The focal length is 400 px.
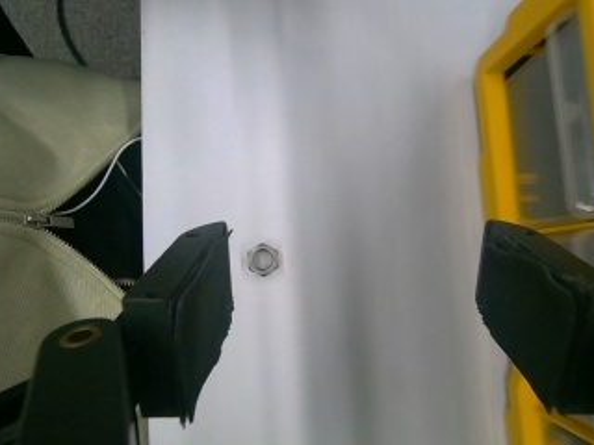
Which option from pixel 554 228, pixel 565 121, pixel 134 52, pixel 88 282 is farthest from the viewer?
pixel 134 52

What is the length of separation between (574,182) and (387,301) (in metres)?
0.143

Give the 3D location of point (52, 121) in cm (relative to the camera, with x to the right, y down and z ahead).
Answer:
(-20.5, -8.5, 35.0)

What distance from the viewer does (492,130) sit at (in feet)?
0.943

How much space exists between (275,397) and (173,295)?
0.241 meters

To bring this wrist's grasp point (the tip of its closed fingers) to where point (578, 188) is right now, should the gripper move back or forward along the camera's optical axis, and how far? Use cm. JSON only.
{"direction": "forward", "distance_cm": 9.6}

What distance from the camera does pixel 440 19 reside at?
32.0 cm

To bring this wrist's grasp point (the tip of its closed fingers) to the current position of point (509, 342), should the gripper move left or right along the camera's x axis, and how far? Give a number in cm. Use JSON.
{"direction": "right", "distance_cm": 3.1}

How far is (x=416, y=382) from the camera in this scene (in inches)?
11.36

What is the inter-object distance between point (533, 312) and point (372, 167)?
0.235 m

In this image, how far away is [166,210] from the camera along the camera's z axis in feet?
0.960

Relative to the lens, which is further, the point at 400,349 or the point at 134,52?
the point at 134,52

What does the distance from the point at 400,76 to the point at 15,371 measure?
1.098 feet

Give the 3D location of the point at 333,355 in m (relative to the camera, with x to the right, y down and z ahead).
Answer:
(0.026, 0.095, 0.288)

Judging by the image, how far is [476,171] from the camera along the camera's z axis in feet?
1.010

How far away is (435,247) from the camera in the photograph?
0.300m

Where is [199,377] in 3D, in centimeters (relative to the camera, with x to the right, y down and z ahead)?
(-1.9, 3.0, 7.8)

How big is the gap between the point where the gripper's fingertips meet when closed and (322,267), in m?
0.184

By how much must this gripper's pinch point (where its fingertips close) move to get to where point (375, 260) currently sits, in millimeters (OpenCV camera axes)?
(44, 22, 185)

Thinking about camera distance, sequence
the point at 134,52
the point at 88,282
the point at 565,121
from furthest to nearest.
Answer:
the point at 134,52
the point at 88,282
the point at 565,121

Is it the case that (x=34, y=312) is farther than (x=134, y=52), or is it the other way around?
(x=134, y=52)

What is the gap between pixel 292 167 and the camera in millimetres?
301

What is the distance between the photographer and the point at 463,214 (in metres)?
0.304

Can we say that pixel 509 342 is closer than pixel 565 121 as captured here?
Yes

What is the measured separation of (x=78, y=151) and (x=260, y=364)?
223mm

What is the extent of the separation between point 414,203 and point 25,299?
274 millimetres

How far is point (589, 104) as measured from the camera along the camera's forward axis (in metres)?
0.201
